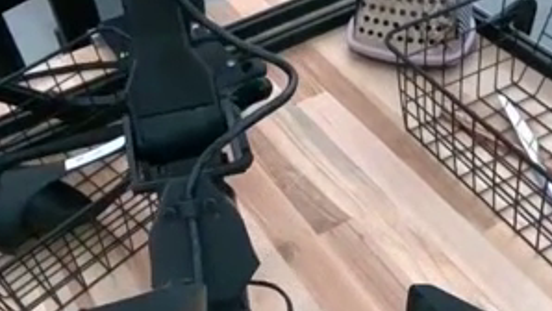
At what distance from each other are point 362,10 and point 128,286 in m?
0.43

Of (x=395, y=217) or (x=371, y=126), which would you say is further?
(x=371, y=126)

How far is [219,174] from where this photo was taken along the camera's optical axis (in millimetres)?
412

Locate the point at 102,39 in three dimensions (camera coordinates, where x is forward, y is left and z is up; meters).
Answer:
(0.826, 0.237, 0.156)

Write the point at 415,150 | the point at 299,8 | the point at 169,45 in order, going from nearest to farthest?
the point at 169,45, the point at 415,150, the point at 299,8

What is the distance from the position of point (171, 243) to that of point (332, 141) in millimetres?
368

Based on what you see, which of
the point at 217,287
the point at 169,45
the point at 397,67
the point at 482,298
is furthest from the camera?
the point at 397,67

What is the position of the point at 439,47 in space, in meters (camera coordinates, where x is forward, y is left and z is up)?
(0.742, -0.196, 0.128)

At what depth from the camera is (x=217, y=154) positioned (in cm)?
41.8

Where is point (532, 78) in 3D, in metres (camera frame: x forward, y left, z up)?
(0.739, -0.306, 0.090)

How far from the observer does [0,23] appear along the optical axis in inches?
36.82

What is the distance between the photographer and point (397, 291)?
0.54m

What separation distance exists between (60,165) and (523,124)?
0.50 m

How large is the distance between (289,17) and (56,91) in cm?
33.3

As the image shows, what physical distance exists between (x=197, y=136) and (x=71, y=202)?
0.24 metres

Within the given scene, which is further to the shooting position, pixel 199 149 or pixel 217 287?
pixel 199 149

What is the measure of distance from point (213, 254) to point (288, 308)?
0.662 ft

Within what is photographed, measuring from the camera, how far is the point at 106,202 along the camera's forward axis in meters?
0.59

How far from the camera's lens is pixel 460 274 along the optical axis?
0.55 metres

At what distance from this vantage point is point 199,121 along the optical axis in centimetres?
42.1

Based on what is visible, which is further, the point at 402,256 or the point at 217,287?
the point at 402,256

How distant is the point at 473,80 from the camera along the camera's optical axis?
746mm

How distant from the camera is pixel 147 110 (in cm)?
41.9
